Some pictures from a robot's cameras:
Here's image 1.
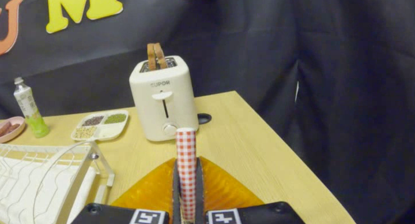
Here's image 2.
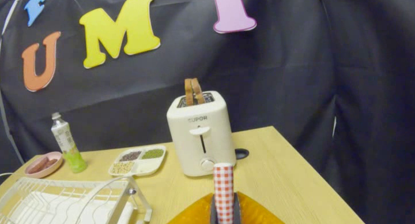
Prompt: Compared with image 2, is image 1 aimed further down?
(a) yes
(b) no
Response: (a)

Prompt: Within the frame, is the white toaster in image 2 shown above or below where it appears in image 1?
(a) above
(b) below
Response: (b)

